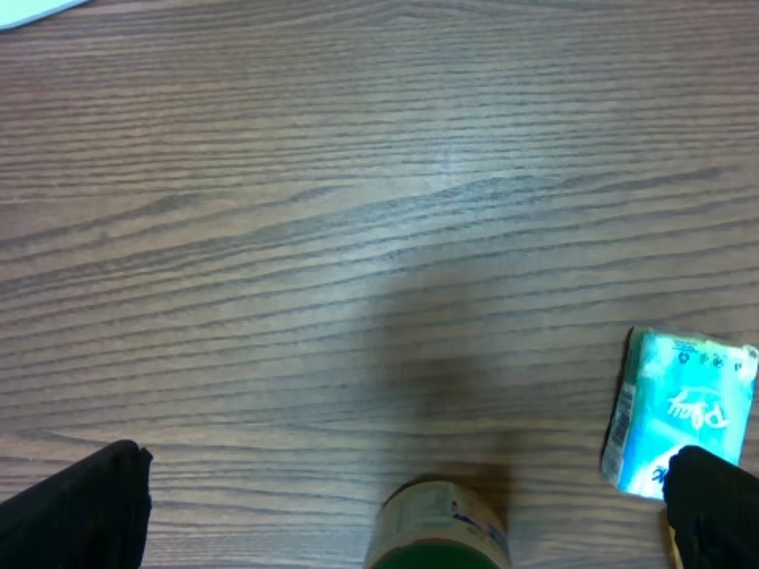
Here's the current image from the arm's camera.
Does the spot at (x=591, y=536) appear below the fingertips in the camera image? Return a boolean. True
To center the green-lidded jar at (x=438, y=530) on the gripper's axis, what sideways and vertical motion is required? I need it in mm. 6 mm to the right; 100 mm down
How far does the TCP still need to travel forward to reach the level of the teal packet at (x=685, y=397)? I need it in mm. 111 mm
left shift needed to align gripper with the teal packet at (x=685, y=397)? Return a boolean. False
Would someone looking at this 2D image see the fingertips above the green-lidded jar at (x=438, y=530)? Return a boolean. True
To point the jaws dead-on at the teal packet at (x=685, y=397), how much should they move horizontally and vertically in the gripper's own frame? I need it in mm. 114 mm to the right; 67 mm down
